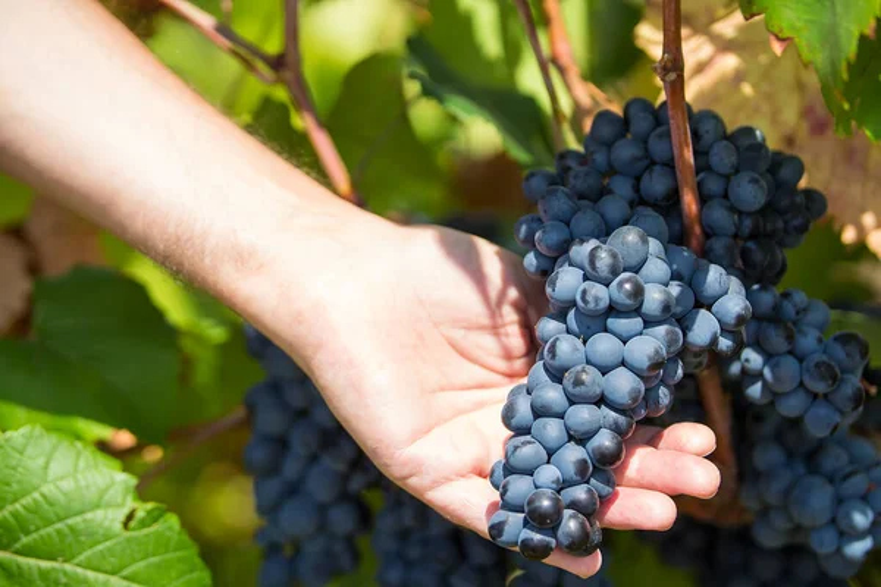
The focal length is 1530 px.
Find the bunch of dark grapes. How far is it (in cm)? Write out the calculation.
Position in the image: (586, 391)
Edges: (530, 558), (642, 232)
Apparent span = √((642 - 530)² + (558 - 232)²) = 345 px
Physical span ≈ 12.5 cm
Depth = focal length · physical span / apparent span = 1530 · 12.5 / 345 = 55.4 cm
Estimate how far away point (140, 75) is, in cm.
66.1
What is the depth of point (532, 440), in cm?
55.5
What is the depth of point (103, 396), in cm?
71.6
